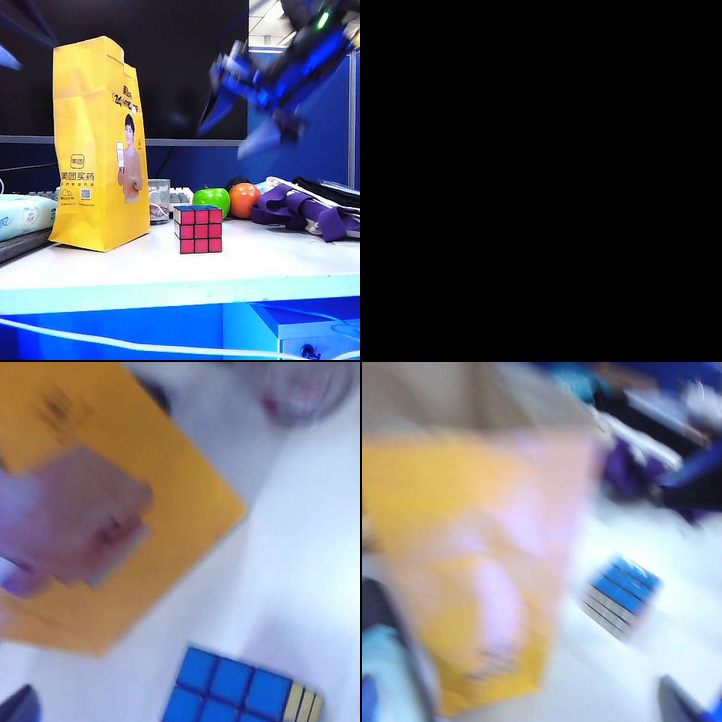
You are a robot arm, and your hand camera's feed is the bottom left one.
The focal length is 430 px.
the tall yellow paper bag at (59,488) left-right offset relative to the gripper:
7.8 centimetres left.
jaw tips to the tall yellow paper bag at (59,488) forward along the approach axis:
11.5 centimetres.
